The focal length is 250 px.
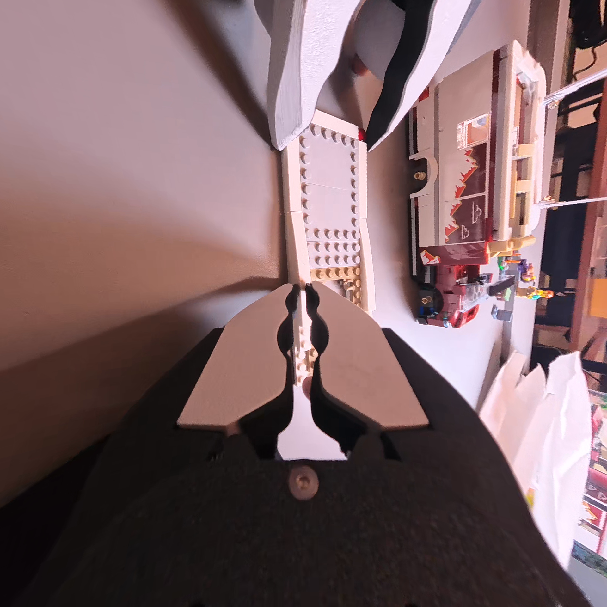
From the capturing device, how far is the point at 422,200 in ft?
0.67

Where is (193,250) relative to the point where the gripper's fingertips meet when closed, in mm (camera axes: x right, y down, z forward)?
(-51, -16, -26)

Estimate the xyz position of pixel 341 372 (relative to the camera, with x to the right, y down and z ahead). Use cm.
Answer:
(1.2, 2.1, 7.7)

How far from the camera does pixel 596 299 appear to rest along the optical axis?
50.37 inches

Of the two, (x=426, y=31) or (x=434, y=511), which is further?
(x=426, y=31)

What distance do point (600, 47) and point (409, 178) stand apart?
3608 millimetres

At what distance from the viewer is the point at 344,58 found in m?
0.16

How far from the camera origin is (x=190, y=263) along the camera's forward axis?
0.386 ft

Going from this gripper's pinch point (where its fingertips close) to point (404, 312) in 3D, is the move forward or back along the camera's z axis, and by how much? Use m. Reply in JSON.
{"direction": "forward", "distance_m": 0.085}

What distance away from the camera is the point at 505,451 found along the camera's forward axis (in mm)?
364

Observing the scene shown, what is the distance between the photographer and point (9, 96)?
0.265 ft

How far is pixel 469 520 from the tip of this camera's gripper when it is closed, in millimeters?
114

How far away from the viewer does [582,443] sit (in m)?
0.32

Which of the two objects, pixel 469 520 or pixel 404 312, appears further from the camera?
pixel 404 312

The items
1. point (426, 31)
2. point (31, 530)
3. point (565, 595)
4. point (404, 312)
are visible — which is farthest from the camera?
point (404, 312)

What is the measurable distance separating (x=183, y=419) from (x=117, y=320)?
0.06 m

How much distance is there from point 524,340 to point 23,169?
25.98 inches

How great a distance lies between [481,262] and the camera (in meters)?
0.18

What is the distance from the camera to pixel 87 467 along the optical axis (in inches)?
3.72

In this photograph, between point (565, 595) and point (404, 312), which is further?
point (404, 312)

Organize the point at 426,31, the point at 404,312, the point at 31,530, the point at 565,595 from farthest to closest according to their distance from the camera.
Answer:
the point at 404,312 > the point at 426,31 > the point at 31,530 > the point at 565,595

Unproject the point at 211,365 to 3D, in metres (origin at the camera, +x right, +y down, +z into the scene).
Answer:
(-0.029, 0.019, 0.080)

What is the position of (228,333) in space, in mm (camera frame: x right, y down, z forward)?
(-27, 11, 93)

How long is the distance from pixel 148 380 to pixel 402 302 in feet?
0.64

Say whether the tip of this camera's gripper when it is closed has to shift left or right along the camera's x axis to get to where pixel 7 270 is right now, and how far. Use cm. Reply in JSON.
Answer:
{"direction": "left", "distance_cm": 9.7}

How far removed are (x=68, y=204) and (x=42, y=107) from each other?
0.03m

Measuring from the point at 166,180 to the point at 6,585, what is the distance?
0.15 metres
